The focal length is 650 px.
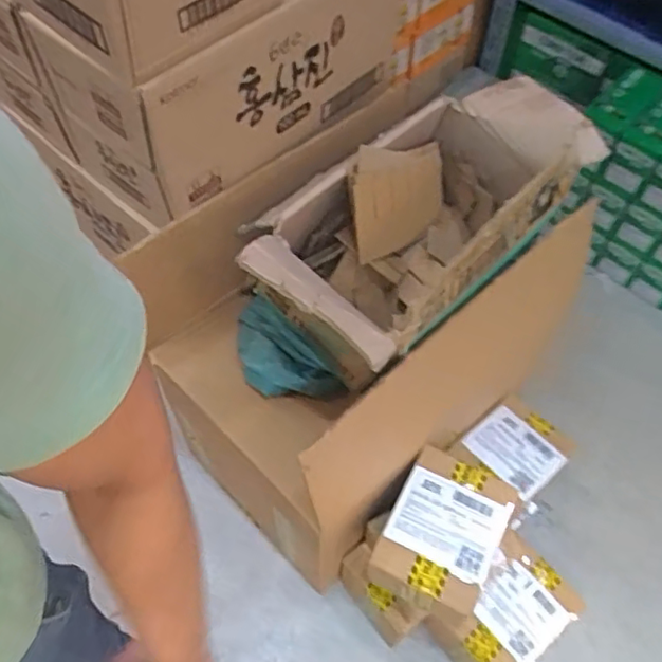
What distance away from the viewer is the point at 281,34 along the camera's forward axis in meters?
0.839

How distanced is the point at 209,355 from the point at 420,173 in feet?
1.378

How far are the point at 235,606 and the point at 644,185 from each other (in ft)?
3.987

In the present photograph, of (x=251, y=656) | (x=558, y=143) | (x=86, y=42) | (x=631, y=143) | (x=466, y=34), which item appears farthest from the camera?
(x=466, y=34)

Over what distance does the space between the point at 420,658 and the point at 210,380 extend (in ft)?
2.086

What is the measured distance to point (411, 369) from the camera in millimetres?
883

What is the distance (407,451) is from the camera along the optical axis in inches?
38.54

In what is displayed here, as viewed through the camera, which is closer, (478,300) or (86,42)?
(86,42)

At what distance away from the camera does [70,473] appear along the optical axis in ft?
1.096

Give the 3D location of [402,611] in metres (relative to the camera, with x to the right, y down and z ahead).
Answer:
(0.116, 0.458, 1.059)

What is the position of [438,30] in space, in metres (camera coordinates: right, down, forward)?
(0.261, -0.731, 1.577)

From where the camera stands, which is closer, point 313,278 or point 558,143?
point 313,278

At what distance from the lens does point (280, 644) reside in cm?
116.6

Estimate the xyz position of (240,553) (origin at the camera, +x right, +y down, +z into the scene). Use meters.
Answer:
(-0.170, 0.418, 1.219)

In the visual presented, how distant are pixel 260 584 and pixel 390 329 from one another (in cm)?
67.6

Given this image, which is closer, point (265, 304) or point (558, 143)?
point (558, 143)

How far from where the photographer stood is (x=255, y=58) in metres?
0.830

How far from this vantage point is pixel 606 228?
61.67 inches

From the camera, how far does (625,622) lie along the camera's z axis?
123.6 cm

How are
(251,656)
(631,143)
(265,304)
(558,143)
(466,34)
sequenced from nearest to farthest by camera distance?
(558,143) → (265,304) → (251,656) → (631,143) → (466,34)

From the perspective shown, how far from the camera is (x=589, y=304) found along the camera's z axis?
1.632m

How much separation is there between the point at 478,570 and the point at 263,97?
0.707m

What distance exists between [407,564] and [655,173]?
102.7 cm
